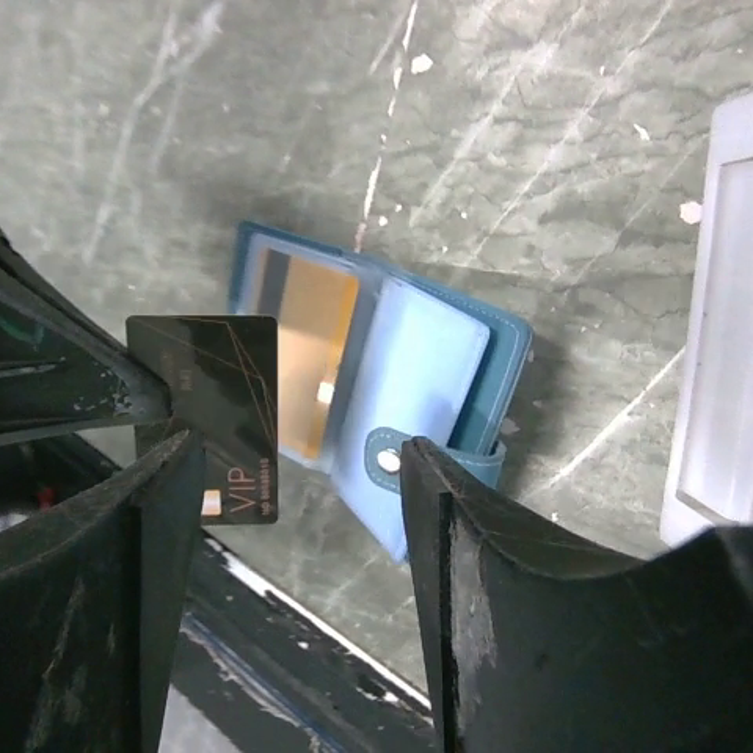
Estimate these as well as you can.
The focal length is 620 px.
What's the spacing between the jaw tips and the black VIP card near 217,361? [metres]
Close to 0.085 metres.

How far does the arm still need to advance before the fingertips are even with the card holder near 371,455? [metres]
It's 0.030 metres.

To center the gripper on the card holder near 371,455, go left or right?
Right for the card holder near 371,455.

